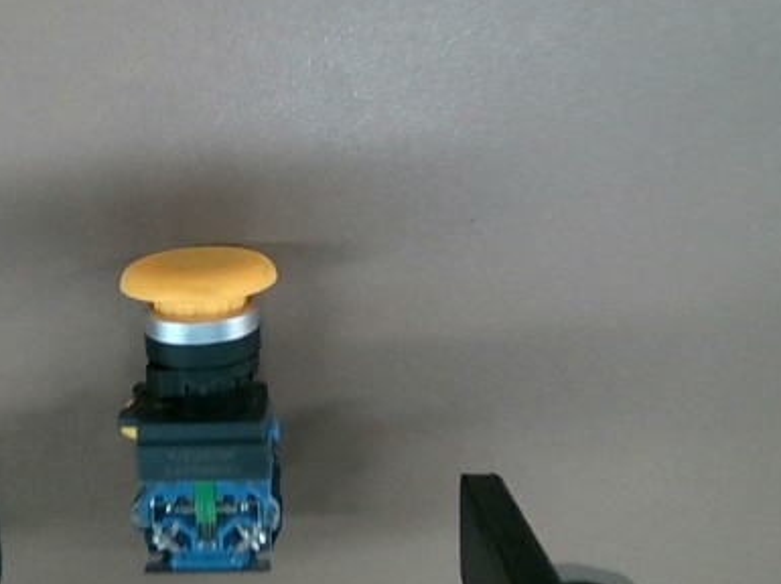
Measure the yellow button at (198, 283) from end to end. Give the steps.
Real size ≈ 3.8 cm
Edges: (122, 289), (276, 277)
Size in pixels = √((276 - 122)² + (289 - 277)²) = 154 px
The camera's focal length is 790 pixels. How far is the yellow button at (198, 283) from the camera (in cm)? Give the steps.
Distance from the camera = focal length × real size / size in pixels = 790 × 3.8 / 154 = 19.5 cm
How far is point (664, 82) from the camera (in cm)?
21.0
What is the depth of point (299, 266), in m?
0.216
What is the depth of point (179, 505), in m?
0.198
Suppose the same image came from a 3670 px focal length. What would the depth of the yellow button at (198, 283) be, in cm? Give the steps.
Distance from the camera = focal length × real size / size in pixels = 3670 × 3.8 / 154 = 90.6 cm
